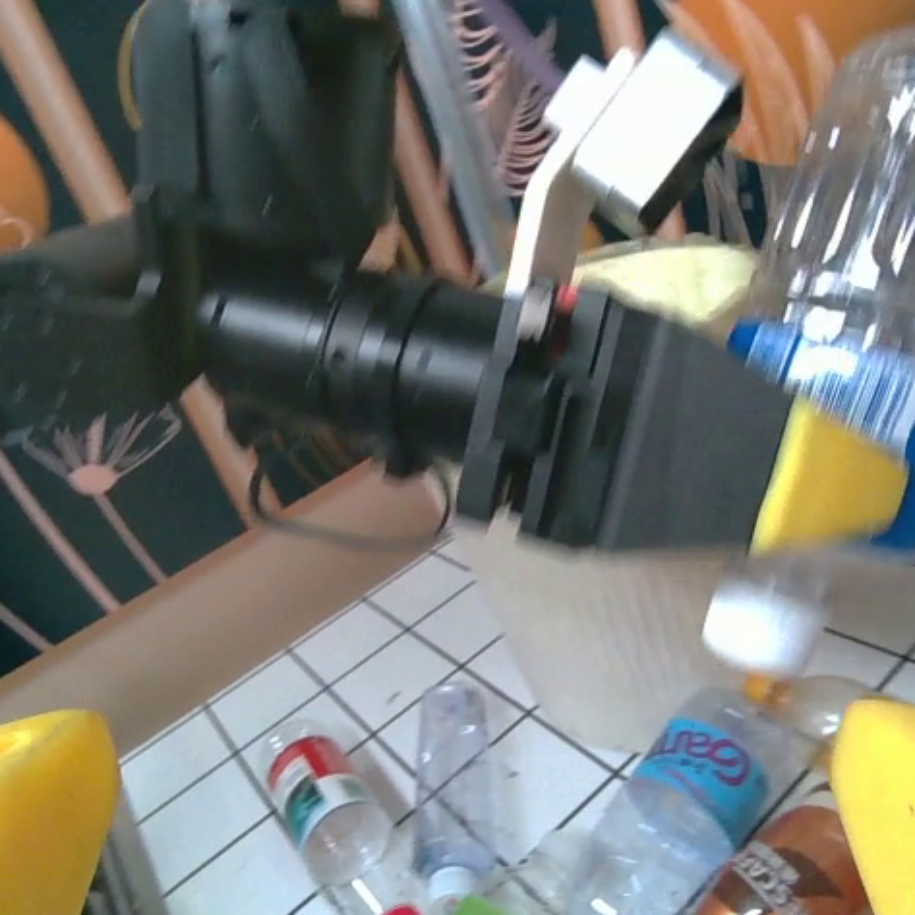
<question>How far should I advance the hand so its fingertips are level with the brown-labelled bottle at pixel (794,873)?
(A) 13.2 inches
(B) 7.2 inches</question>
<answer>B</answer>
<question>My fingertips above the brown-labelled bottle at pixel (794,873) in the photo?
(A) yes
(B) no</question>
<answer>A</answer>
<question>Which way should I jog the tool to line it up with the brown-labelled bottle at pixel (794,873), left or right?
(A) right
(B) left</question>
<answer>A</answer>
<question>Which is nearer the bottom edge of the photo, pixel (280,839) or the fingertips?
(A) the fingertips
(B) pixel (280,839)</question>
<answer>B</answer>
